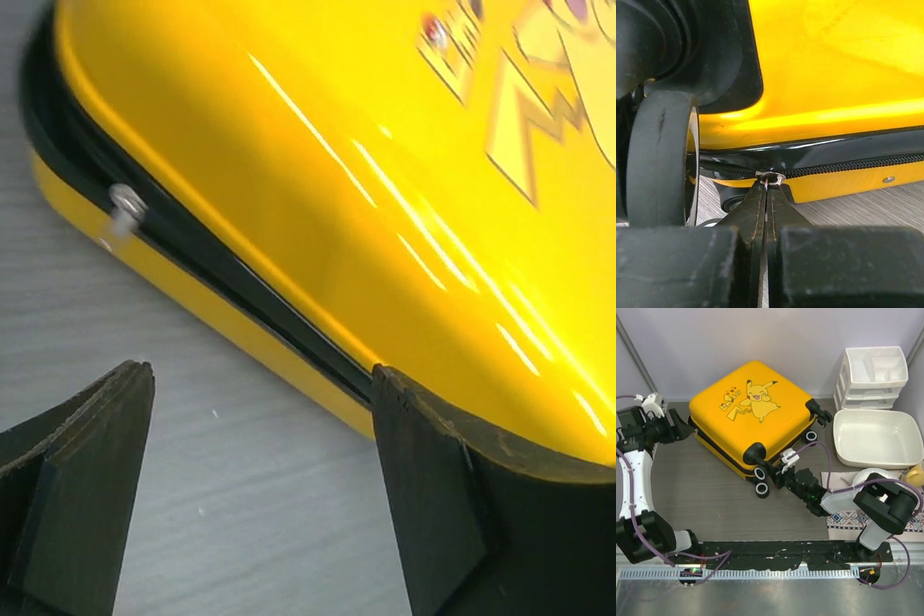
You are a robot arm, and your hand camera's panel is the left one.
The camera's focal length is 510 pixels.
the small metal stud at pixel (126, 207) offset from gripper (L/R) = Left 3 in
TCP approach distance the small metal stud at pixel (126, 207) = 5 in
